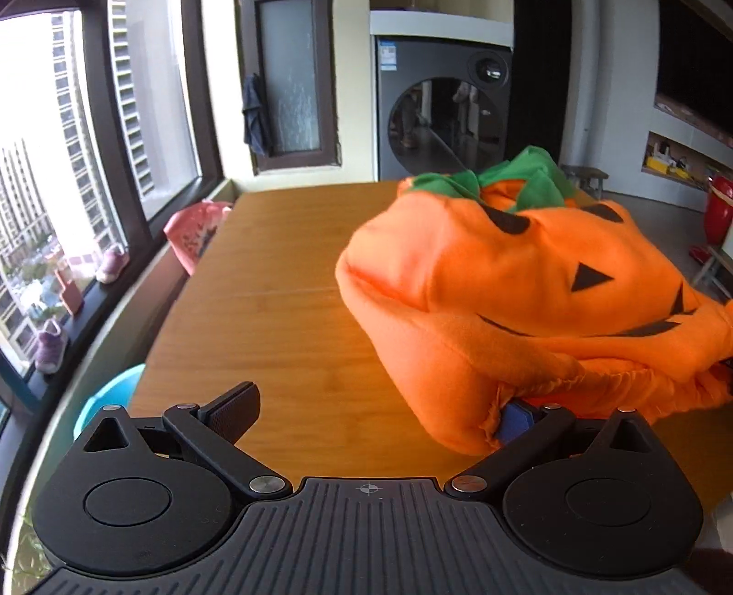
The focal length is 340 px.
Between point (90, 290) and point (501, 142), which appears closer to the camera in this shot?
point (90, 290)

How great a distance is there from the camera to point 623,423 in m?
0.074

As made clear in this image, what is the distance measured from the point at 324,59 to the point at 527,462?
1635 mm

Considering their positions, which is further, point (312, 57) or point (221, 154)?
point (221, 154)

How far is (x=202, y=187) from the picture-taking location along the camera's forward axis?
1374 mm

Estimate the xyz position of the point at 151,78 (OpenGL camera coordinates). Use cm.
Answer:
(-102.6, 107.3, -113.1)

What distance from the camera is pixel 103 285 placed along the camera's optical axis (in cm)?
78.2

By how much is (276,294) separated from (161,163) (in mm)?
1640

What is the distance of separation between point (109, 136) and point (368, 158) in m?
1.144

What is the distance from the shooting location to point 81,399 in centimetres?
57.4

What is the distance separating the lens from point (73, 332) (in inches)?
24.84

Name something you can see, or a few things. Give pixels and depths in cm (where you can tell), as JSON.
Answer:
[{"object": "washing machine", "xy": [445, 119], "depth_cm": 134.8}, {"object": "blue bin", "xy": [108, 401]}, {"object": "orange pumpkin costume", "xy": [513, 293]}, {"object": "pink bag", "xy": [195, 234], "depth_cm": 91.1}, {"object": "wooden table", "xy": [275, 293], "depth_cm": 29.4}]

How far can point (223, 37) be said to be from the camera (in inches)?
43.30

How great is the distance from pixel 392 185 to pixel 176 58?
4.713 feet

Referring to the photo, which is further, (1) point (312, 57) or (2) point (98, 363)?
(1) point (312, 57)

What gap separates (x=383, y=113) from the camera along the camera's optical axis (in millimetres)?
1336

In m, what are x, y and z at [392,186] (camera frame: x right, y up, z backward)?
(0.040, 0.174, -0.492)

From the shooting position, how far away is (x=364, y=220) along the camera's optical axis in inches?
15.78
